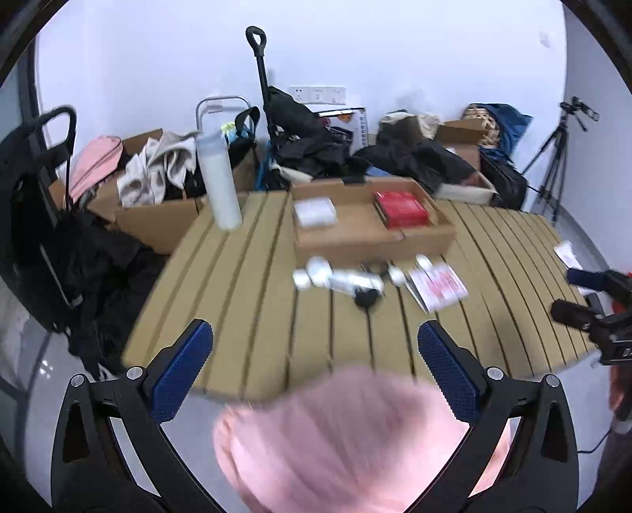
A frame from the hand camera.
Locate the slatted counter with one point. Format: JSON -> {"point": [245, 276]}
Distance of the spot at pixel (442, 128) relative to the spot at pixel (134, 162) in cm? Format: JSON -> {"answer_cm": 106.9}
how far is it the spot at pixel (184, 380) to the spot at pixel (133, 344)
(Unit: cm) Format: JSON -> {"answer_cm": 38.1}
